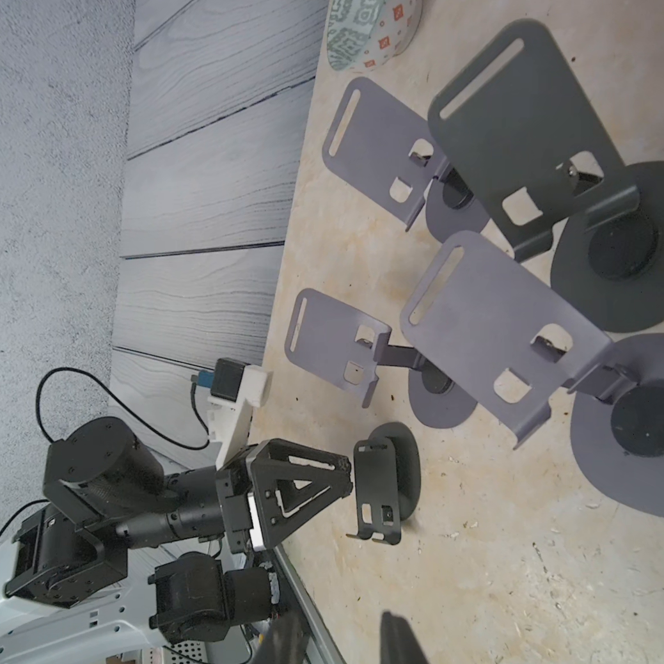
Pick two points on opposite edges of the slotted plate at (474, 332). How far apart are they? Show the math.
Actual size ≈ 5.7 cm
Opposite edges: (452, 379), (541, 282)
Size in the image = sqrt((541 - 452)^2 + (379 - 282)^2) = 132 px
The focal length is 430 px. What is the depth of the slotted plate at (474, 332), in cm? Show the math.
Depth = focal length * actual size / size in the image = 430 * 5.7 / 132 = 18.6 cm
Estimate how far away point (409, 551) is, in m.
0.36
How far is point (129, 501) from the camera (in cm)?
33.7
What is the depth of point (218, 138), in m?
0.63
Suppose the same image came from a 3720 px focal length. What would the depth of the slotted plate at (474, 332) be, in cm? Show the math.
Depth = focal length * actual size / size in the image = 3720 * 5.7 / 132 = 160.6 cm
